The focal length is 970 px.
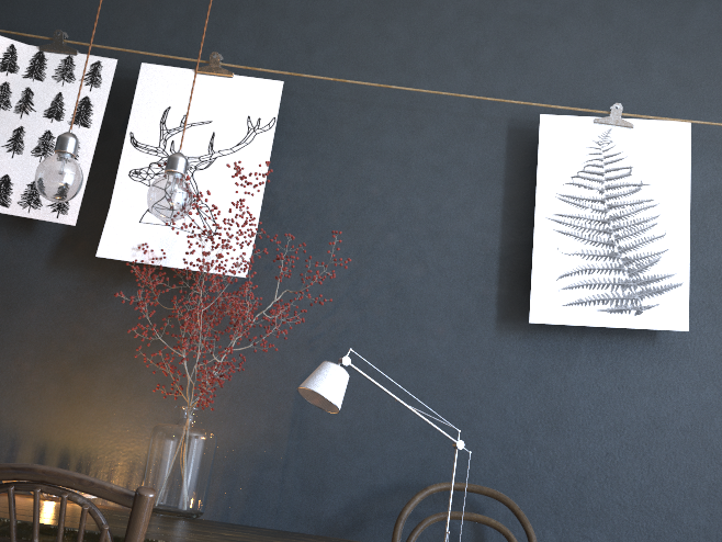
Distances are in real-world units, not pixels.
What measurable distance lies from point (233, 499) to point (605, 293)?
1.24 metres

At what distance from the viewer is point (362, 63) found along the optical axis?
124 inches

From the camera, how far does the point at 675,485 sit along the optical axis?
2.78 m

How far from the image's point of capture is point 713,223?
2.96m

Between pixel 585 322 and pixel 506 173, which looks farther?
pixel 506 173

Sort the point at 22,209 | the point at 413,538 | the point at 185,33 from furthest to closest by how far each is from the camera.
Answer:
the point at 185,33, the point at 22,209, the point at 413,538

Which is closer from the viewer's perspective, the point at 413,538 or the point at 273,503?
the point at 413,538

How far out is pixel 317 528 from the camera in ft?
9.26

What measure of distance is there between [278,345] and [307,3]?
3.74 feet

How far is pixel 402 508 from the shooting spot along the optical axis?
111 inches

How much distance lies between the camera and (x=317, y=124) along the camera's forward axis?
10.2 feet

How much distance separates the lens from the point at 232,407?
292cm

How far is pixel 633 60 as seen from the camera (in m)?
3.11

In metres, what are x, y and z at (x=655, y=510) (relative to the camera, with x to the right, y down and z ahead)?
(0.85, 0.69, 2.77)

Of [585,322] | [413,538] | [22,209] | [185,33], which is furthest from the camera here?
[185,33]

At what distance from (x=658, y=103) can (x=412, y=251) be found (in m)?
0.93

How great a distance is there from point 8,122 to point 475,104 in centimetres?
146

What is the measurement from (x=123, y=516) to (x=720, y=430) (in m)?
1.69

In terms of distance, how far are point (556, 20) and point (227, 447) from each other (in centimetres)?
171

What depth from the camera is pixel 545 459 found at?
2826 mm

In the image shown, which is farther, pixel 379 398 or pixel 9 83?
pixel 9 83

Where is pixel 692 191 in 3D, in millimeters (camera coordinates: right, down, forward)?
(1038, -249, 2991)

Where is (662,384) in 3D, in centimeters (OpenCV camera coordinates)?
(90, 34, 286)
